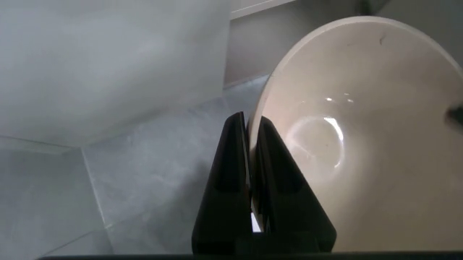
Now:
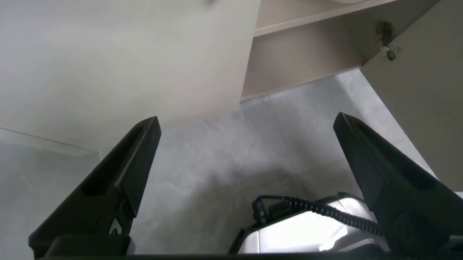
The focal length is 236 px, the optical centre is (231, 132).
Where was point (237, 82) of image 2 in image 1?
[218, 68]
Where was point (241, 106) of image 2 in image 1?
[225, 93]
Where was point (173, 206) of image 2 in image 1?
[163, 197]
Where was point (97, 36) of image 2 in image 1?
[59, 25]
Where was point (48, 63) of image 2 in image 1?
[7, 57]
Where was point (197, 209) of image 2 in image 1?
[187, 198]
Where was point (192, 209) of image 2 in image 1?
[182, 199]
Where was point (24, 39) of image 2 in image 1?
out of view
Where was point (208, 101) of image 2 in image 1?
[190, 89]
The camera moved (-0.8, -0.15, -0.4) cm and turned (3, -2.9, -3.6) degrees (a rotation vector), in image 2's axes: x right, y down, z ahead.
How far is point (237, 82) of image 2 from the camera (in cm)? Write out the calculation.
Match in image 1: (218, 68)
Lens distortion: small
Without the rotation = (218, 68) rotated by (-3, 2.9, 3.6) degrees = (234, 81)
Shift in x = 234 - 237 = -3 px, too small to triangulate
Depth ≈ 47.3 cm
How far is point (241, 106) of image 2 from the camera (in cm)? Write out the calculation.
Match in image 1: (225, 93)
Lens distortion: small
Without the rotation = (225, 93) rotated by (-3, 2.9, 3.6) degrees = (239, 106)
Shift in x = 239 - 241 = -2 px, too small to triangulate
Depth ≈ 75.8 cm
